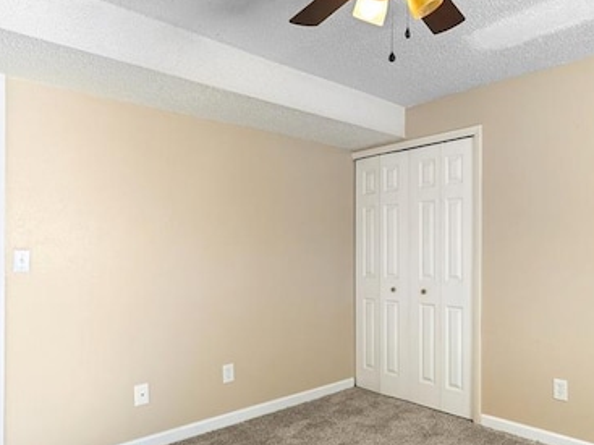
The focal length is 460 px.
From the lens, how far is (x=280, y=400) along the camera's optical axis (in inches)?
139

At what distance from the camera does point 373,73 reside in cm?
299

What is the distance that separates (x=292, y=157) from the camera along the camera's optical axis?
12.3ft

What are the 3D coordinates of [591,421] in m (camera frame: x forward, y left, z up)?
(2.43, -1.72, -1.16)

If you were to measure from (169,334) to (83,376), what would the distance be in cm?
51

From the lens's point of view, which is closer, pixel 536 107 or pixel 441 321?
pixel 536 107

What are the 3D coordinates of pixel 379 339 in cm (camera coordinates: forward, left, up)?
(382, -72, -99)

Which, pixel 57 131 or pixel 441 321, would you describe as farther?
pixel 441 321

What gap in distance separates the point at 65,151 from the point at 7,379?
1.23 m

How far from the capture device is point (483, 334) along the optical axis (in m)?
3.02

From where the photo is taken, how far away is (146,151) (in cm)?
307

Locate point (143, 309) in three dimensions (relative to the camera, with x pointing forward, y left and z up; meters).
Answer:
(3.02, 0.92, -0.55)

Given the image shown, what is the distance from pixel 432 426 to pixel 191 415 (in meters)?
1.62

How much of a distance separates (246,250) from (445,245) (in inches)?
57.8

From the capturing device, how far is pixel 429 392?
3.38 meters

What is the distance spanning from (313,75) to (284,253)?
135 cm

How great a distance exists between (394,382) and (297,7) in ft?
9.31

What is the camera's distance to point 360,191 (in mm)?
4092

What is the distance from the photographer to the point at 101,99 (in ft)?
9.58

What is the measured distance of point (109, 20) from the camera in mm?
2315

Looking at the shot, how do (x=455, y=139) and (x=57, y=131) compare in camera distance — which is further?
(x=455, y=139)
